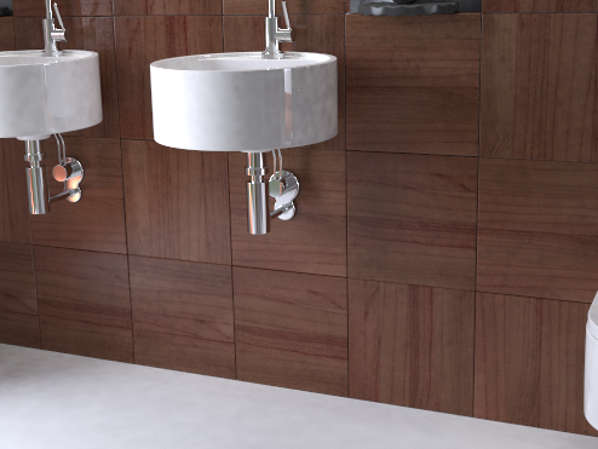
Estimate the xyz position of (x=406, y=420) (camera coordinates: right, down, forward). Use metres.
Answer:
(0.26, 0.47, 2.59)

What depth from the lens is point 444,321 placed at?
8.42 feet

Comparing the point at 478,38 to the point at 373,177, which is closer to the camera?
the point at 478,38

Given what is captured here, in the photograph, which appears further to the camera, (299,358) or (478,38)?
(299,358)

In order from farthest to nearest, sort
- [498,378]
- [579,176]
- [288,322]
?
[288,322], [498,378], [579,176]

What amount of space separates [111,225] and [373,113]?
2.67 ft

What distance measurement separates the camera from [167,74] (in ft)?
7.38

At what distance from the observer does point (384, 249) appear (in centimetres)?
259

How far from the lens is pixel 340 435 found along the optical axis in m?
2.52

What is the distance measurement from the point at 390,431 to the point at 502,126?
29.6 inches

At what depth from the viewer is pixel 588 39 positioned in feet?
7.51

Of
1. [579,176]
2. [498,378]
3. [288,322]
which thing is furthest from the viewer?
[288,322]

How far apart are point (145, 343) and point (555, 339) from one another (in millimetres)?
1101

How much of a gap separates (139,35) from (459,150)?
0.87 metres

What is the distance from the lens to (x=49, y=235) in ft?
9.74

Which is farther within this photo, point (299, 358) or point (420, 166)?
point (299, 358)

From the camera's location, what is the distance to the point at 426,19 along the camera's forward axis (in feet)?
7.91

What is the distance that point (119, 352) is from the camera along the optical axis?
117 inches

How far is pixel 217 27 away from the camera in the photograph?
8.58 ft

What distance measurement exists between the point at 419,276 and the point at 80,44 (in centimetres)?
107

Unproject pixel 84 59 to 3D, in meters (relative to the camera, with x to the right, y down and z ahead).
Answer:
(-0.51, -0.39, 2.55)

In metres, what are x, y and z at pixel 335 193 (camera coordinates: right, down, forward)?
(0.09, -0.08, 2.60)

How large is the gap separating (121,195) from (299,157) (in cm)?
53
